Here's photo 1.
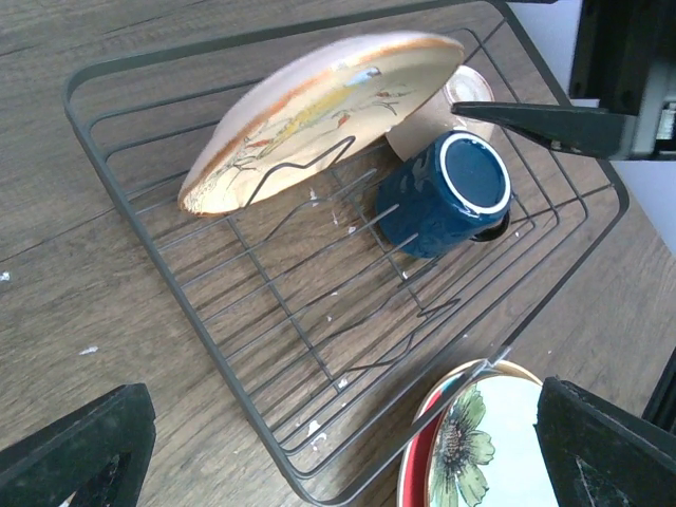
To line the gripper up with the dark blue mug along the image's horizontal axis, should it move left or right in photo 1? right
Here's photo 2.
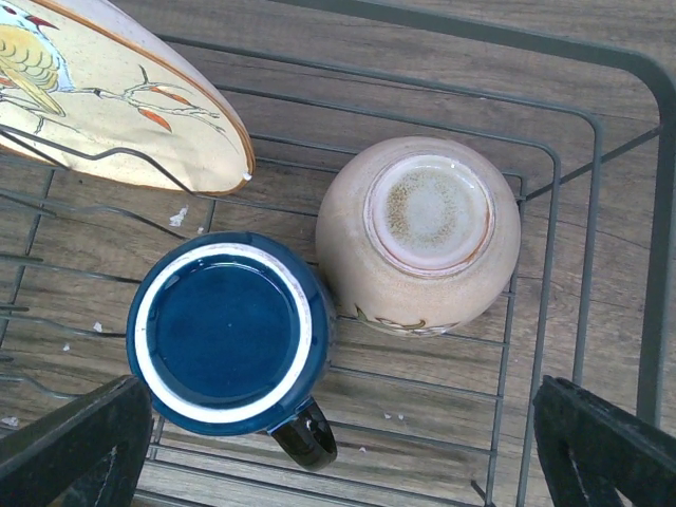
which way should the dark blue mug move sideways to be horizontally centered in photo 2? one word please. right
